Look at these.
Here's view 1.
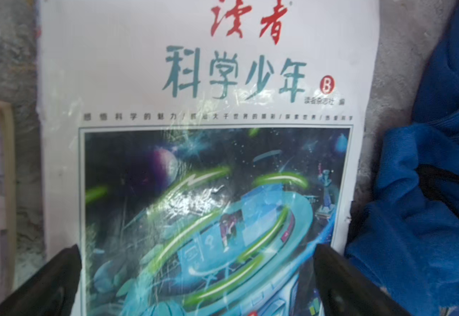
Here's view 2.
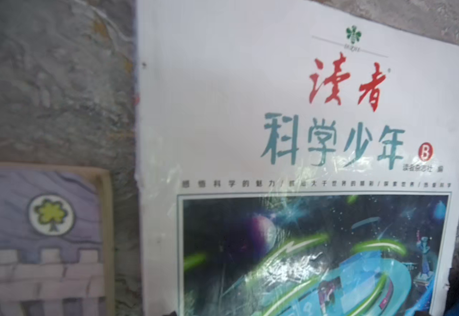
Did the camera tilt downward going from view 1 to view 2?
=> no
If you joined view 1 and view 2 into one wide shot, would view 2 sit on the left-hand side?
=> yes
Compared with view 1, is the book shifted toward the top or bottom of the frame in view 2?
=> bottom
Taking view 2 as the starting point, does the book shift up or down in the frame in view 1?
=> up
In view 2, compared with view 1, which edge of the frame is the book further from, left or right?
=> left
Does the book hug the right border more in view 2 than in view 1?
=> yes
